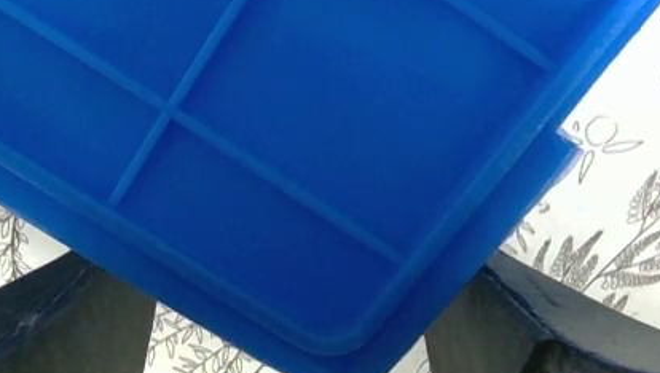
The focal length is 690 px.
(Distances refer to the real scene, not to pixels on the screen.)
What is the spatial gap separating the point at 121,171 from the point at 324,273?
37 mm

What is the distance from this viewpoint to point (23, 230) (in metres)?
0.193

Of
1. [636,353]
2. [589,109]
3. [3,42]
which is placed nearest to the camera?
[636,353]

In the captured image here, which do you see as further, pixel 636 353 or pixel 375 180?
pixel 375 180

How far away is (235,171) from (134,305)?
0.035 meters

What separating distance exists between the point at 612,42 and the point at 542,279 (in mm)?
36

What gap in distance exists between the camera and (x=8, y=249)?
7.67 inches

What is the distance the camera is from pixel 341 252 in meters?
0.114

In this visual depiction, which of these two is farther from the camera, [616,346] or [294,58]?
[294,58]

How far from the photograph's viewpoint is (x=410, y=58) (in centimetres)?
10.3

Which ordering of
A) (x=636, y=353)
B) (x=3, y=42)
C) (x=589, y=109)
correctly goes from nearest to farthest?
(x=636, y=353) → (x=3, y=42) → (x=589, y=109)

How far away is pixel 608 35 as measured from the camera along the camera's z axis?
3.89 inches

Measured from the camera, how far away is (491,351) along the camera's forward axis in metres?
0.096

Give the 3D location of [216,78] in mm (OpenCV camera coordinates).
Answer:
(-18, -17, 104)

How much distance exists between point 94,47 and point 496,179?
64 mm

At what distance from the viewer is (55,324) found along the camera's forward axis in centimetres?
8.5

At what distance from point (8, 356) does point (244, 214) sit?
0.153 feet

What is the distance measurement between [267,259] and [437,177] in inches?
1.20

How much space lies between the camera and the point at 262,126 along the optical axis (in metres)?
0.107

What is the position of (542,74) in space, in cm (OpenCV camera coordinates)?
(3.1, -1.7, 10.3)

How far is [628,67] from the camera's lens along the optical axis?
6.93 inches

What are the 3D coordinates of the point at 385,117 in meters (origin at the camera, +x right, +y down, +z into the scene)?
(0.008, -0.011, 0.107)

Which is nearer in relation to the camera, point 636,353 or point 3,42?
point 636,353
